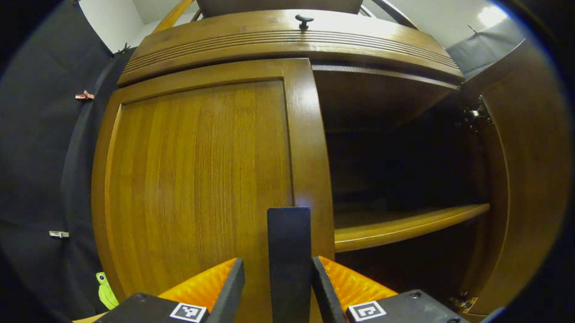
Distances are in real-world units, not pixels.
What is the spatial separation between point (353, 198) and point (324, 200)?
0.377 m

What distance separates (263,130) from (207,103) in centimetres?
7.1

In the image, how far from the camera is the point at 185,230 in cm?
15.9

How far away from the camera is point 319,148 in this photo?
181 mm

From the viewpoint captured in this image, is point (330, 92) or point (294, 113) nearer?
point (294, 113)

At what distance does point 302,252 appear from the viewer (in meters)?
0.125

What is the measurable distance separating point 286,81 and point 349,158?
1.278 ft

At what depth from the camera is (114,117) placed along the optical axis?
0.176m

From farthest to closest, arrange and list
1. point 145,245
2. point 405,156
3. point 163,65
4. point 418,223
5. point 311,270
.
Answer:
1. point 405,156
2. point 163,65
3. point 418,223
4. point 145,245
5. point 311,270

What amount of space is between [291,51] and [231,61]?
7.4 cm

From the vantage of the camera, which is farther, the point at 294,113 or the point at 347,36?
the point at 347,36

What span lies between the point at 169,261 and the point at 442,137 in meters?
0.466

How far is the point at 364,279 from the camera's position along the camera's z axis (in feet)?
0.318

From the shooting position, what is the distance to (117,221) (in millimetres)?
152

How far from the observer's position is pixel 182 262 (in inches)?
5.95

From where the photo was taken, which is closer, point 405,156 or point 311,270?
point 311,270

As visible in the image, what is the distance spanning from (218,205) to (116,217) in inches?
5.26

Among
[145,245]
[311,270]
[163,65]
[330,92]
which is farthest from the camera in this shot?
[330,92]

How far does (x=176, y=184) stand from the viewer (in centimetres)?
16.9

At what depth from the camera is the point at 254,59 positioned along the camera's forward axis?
208 millimetres

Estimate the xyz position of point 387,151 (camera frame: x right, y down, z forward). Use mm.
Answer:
(292, -33, 525)

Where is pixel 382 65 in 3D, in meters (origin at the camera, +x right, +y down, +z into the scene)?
(0.130, -0.148, 0.218)

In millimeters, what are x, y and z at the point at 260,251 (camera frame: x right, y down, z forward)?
(-23, 91, 158)
